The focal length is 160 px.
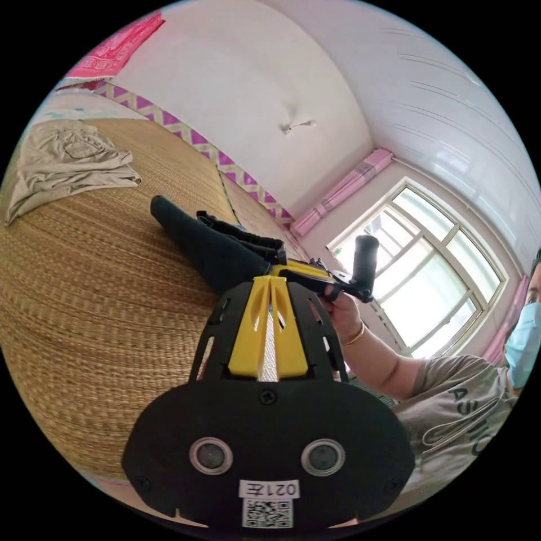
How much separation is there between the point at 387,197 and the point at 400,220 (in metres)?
0.557

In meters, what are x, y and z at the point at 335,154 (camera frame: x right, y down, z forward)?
(1.319, -2.490, 2.570)

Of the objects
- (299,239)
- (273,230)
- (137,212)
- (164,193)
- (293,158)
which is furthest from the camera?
(299,239)

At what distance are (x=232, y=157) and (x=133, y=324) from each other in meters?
2.795

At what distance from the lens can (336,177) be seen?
9.818 feet

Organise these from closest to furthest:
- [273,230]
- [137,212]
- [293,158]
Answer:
1. [137,212]
2. [273,230]
3. [293,158]

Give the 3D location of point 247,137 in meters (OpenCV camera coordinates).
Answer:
(-0.385, -2.186, 1.948)

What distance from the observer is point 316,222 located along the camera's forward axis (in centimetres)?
318.2

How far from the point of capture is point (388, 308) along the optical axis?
2188 mm

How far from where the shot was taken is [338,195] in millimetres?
2844

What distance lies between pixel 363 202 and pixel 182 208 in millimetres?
3326

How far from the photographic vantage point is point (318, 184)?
3.028 meters

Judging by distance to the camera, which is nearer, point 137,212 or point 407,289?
point 137,212

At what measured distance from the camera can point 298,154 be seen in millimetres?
2420

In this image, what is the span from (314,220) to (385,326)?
2408 mm

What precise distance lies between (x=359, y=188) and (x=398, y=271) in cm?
190.1

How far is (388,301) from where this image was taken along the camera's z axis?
2.216 metres

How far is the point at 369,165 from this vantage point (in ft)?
8.304

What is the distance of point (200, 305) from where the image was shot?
0.334 m

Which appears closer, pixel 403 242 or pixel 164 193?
pixel 164 193

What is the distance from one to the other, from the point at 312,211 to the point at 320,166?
3.181 ft

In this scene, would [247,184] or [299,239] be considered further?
[299,239]

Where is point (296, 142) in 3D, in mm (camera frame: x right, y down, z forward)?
(453, -2362, 2220)
